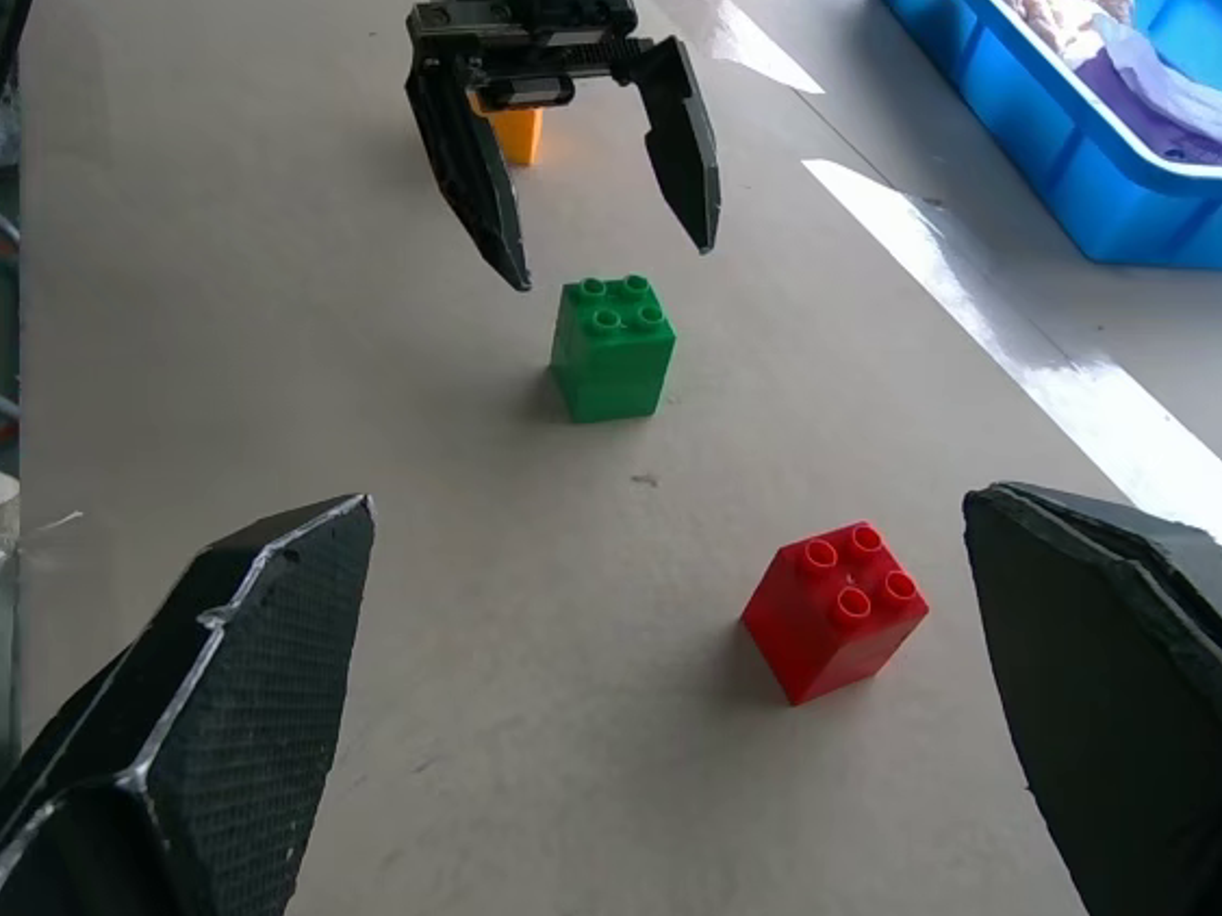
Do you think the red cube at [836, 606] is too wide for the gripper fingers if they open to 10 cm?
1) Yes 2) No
2
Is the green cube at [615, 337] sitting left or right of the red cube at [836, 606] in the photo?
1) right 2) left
2
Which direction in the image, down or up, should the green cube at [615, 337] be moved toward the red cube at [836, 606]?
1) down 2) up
1
